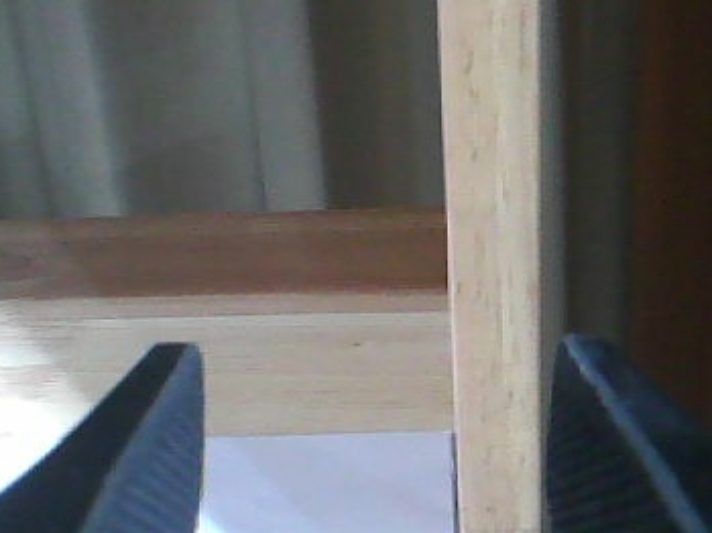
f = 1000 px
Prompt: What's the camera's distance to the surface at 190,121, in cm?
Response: The camera is 65.3 centimetres from the surface at 190,121.

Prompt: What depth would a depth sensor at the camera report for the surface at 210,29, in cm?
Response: The surface at 210,29 sits about 62.2 centimetres away.

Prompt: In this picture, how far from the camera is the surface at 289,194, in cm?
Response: It's 68.4 centimetres away.

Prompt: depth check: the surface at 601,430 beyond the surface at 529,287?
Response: no

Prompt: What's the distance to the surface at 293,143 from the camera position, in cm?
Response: That's 65.6 centimetres.

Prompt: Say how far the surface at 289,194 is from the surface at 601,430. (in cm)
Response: Looks like 58.8 centimetres.

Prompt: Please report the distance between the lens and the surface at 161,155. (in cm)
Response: That's 66.2 centimetres.

